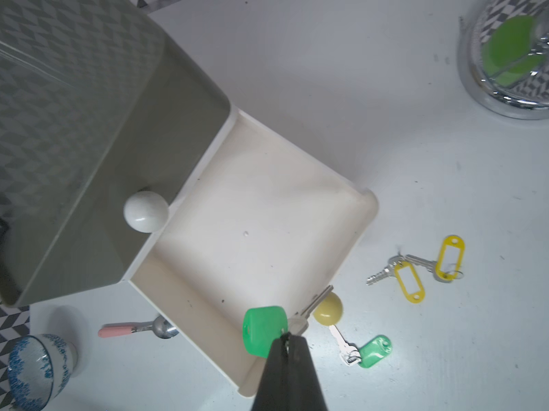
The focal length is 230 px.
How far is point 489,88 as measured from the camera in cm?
26.8

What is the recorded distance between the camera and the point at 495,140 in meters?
0.276

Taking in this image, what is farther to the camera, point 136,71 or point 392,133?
point 392,133

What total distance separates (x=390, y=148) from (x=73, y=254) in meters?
0.337

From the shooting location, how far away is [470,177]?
27.9 centimetres

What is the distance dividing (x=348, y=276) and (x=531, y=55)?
0.297m

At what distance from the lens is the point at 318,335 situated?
0.308 m

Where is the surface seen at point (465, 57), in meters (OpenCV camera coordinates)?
(0.220, -0.161, 0.282)

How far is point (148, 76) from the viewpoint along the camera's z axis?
0.400ft

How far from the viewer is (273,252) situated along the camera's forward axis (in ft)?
1.005

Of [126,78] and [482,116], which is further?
[482,116]

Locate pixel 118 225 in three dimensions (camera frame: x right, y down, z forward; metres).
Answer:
(-0.118, 0.014, 0.167)

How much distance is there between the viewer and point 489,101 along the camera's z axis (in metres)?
0.272

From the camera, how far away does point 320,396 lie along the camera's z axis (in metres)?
0.061

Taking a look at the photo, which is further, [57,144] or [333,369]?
[333,369]

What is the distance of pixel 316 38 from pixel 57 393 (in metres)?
0.682

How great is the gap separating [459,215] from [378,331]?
162 mm
